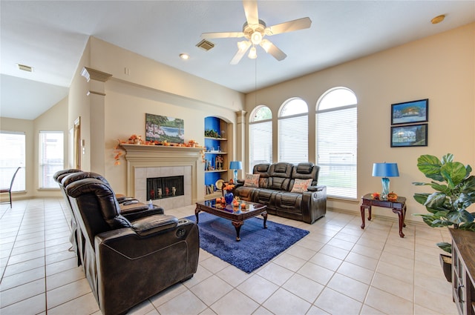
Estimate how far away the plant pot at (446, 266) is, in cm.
191.4
